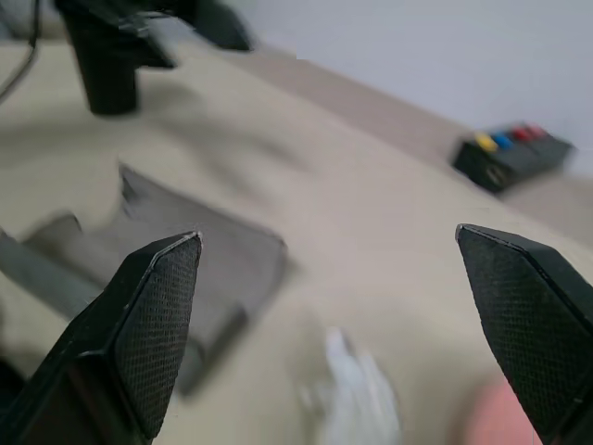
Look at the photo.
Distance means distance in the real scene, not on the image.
### Distance of the spot at pixel (241, 242) relative to the spot at pixel (126, 431)?
21.7 cm

### What's the distance to the spot at pixel (211, 167) from the camera position?
38.6 cm

### Checking: how far is the spot at pixel (241, 242) from my camera right now?
27.8 cm

### How far away from the viewer does the spot at pixel (161, 209) sit?
29.2 cm

### need distance the spot at pixel (161, 209) to the spot at pixel (283, 323)
13.5 cm

### Compare the depth of the spot at pixel (126, 431) and the spot at pixel (510, 195); which is closer to the camera?
the spot at pixel (126, 431)

### Order the spot at pixel (296, 169) and the spot at pixel (283, 323) by distance to the camera: which is closest?
the spot at pixel (283, 323)

